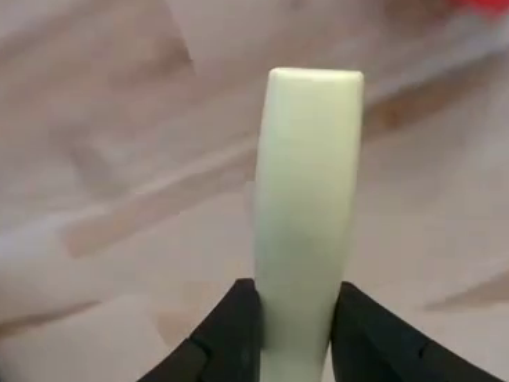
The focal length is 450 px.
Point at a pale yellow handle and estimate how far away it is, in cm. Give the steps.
Location: (309, 191)
Opposite edges: (255, 265), (342, 273)
Size in pixels = √((342 − 255)² + (273 − 265)²) = 87 px
Actual size ≈ 1.8 cm
Depth = focal length × actual size ÷ size in pixels = 450 × 1.8 ÷ 87 = 9.3 cm
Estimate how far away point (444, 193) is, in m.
0.207
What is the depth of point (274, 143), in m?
0.084
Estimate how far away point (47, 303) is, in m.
0.247
